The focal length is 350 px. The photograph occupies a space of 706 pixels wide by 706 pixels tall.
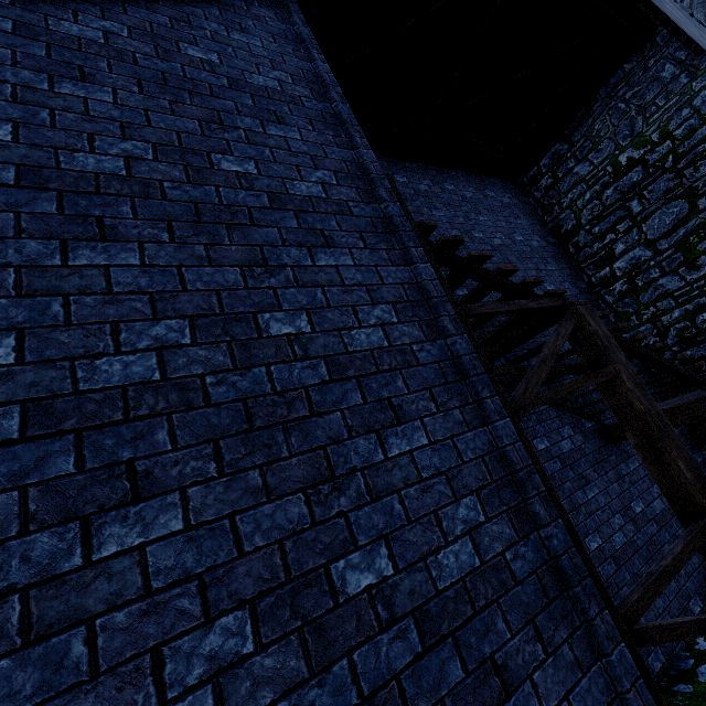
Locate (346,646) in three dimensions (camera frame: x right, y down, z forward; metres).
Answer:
(-0.03, 1.37, 1.65)

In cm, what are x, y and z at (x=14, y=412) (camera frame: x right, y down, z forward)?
(-148, 26, 154)

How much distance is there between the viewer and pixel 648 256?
803cm

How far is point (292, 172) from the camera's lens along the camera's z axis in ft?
10.2

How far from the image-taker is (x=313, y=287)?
102 inches

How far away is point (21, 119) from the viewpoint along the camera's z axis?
7.29 ft

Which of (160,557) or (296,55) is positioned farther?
(296,55)

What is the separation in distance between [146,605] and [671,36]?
12.0 meters

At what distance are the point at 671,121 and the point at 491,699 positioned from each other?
34.6ft

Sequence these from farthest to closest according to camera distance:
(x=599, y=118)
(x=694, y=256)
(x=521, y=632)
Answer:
(x=599, y=118) → (x=694, y=256) → (x=521, y=632)

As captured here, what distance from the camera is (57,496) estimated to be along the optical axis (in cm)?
147

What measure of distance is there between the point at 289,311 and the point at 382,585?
1694 mm

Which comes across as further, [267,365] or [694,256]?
[694,256]

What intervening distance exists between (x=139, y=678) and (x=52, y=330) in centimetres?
156

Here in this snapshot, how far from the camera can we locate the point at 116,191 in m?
2.27

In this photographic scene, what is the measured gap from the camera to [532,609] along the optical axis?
2.12 m

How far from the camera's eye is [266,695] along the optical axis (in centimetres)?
146

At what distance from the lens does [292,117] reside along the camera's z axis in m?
3.49

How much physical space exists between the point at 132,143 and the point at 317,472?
2.60 meters

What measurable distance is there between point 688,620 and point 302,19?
7.42 meters

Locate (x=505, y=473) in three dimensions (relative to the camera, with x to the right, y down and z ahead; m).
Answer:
(1.09, 0.86, 2.52)

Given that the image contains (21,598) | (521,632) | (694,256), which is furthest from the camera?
(694,256)

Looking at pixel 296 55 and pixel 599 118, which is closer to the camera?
pixel 296 55
